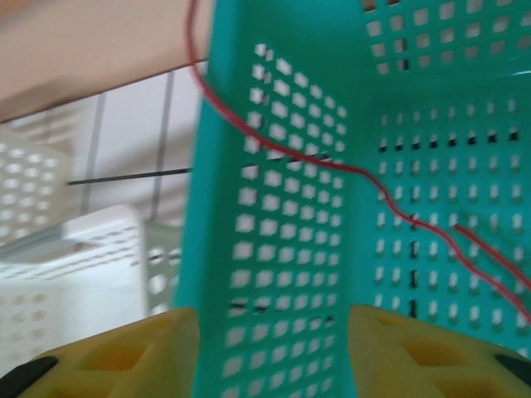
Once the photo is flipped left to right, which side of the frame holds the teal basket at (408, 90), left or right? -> Left
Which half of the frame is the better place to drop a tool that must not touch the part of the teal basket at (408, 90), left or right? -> Left
